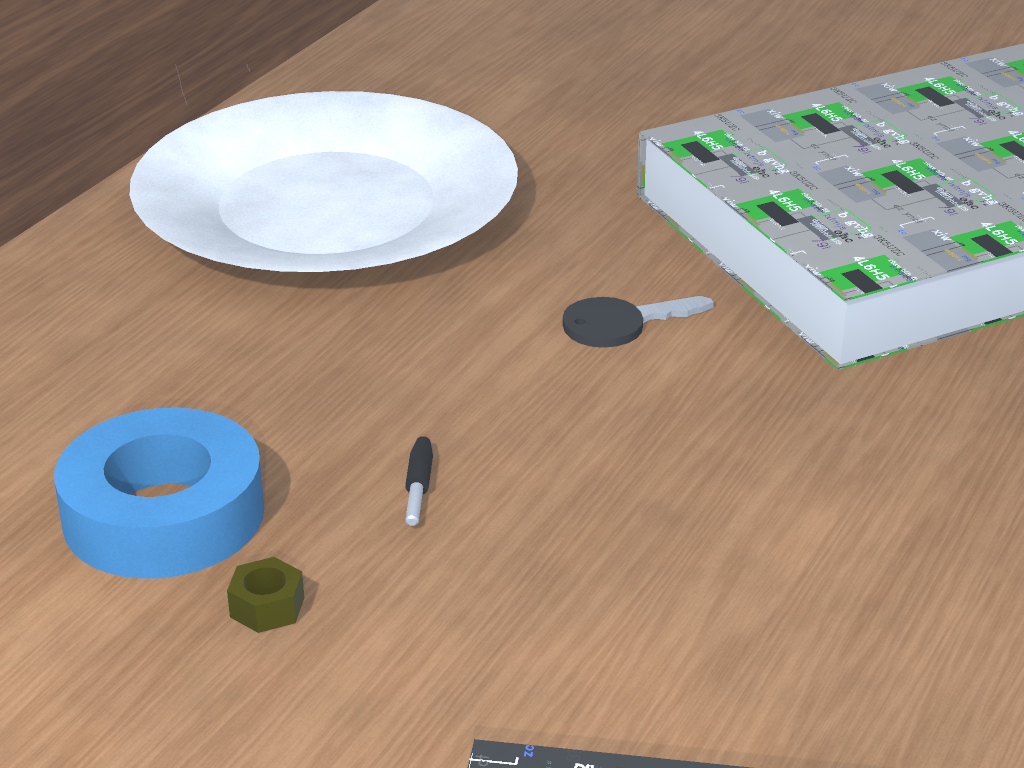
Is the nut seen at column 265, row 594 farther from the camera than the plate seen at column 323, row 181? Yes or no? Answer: No
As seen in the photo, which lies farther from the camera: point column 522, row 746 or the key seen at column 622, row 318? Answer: The key seen at column 622, row 318
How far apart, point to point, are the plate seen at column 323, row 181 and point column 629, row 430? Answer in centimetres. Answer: 20.1 cm
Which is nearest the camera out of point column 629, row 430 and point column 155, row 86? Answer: Point column 629, row 430
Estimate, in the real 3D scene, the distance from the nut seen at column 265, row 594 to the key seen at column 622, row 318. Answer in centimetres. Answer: 18.3 cm
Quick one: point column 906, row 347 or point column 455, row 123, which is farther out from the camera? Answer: Point column 455, row 123
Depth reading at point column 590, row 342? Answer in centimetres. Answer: 68.0 cm
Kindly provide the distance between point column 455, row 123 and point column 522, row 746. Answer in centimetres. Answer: 35.5 cm
